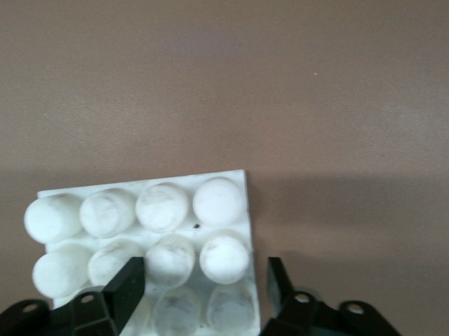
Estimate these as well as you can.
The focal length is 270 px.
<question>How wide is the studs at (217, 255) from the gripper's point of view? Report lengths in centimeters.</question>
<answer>2.8 cm</answer>
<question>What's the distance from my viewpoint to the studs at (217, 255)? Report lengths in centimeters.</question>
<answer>15.4 cm</answer>
